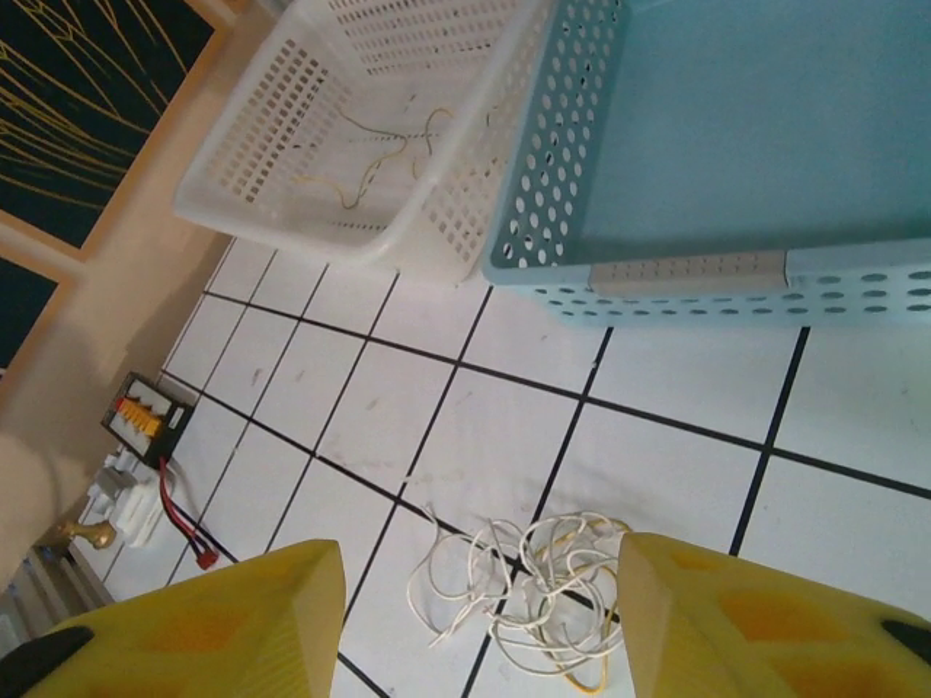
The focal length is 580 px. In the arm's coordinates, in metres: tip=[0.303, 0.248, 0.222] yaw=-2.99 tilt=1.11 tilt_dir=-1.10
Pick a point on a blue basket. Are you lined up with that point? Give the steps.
Blue basket: pixel (722, 159)
Where the gripper would land if it went straight down: (743, 652)
Gap right in the picture ~ 0.056 m (as if seen from straight overhead; perspective puts the point's pixel left of the landing spot)
Gap up in the picture ~ 0.258 m
Picture right, in the arm's axes = (cos(yaw), sin(yaw)) = (cos(-2.99), sin(-2.99)) = (-0.989, -0.151)
Picture up, in the arm's axes = (-sin(yaw), cos(yaw)) = (0.151, -0.989)
Move = gap right * picture right + gap up * picture up = 0.056 * (-0.989, -0.151) + 0.258 * (0.151, -0.989) = (-0.016, -0.264) m
Target = tip + move = (0.303, 0.248) + (-0.016, -0.264) = (0.287, -0.016) m
Length of the move = sqrt((-0.016)**2 + (-0.264)**2) = 0.264 m
Lined up (within 0.02 m)? 0.264 >= 0.02, so no
